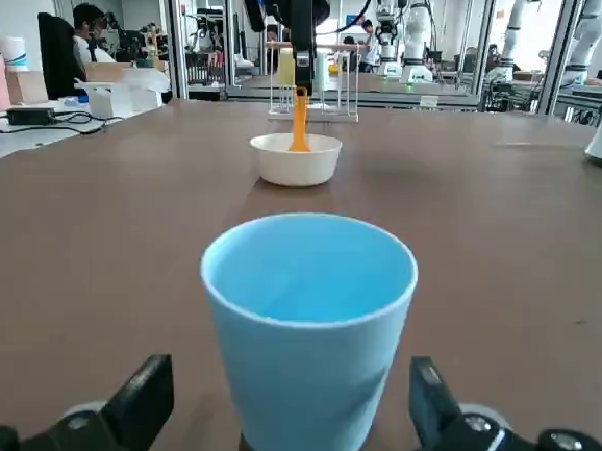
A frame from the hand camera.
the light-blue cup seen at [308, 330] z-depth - 4 in
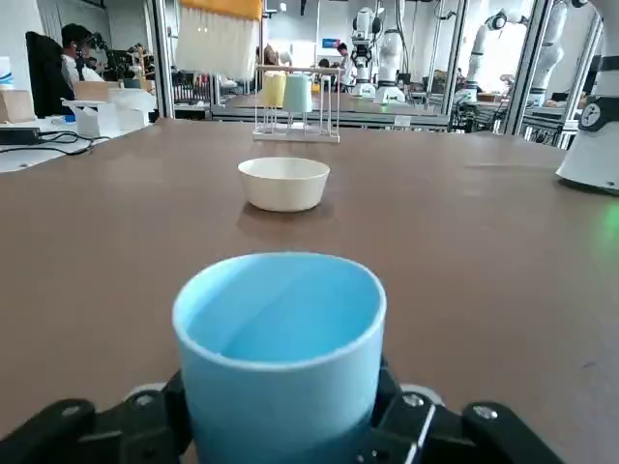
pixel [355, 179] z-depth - 25 in
